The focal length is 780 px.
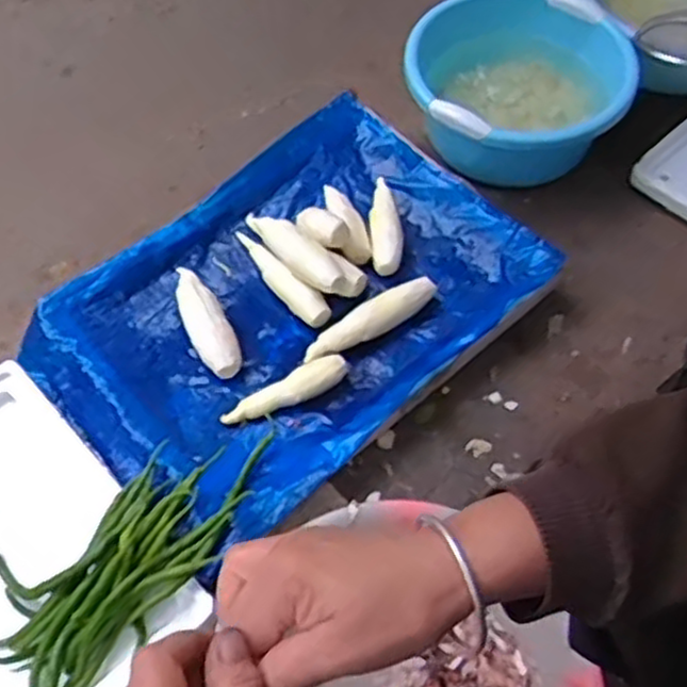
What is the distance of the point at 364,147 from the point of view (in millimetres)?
1246

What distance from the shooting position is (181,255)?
1.147 meters

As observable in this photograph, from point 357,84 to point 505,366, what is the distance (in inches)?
57.60

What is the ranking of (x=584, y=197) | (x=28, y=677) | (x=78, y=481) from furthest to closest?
(x=584, y=197) > (x=78, y=481) > (x=28, y=677)

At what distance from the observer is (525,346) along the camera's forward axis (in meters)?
1.100

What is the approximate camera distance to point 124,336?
1075mm

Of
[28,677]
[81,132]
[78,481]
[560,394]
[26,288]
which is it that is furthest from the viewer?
[81,132]

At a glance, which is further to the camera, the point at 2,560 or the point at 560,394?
the point at 560,394

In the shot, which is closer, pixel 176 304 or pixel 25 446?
pixel 25 446

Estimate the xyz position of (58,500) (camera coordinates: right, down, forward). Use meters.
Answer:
(-0.342, 0.188, 0.950)

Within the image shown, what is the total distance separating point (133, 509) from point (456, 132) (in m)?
0.692

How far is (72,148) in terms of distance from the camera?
7.459 feet

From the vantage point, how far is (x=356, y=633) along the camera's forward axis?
32.1cm

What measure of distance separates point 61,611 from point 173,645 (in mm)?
635

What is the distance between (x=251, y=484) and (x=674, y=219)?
0.798 m

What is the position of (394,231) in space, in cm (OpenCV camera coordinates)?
(7.5, -16.3, 114.2)

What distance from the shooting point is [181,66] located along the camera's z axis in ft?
7.660

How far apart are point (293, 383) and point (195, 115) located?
147.8cm

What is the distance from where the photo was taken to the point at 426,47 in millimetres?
1375

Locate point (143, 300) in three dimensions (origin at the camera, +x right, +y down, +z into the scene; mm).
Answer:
(-282, -60, 1114)

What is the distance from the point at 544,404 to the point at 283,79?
157.9cm

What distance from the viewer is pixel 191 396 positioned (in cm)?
102.8
